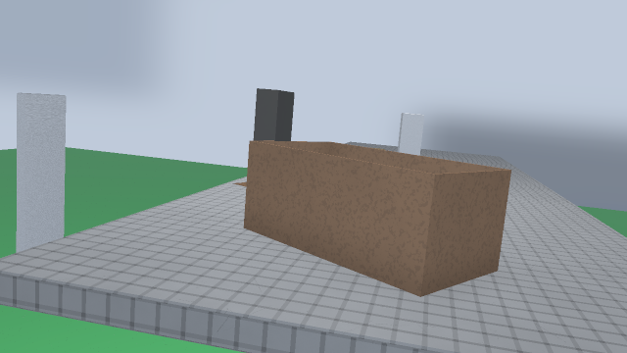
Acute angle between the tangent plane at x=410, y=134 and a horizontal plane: 90 degrees
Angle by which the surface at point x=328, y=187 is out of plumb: 0 degrees
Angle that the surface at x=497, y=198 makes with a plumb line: 0 degrees
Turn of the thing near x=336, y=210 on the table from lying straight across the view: 47 degrees
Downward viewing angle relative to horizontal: 8 degrees
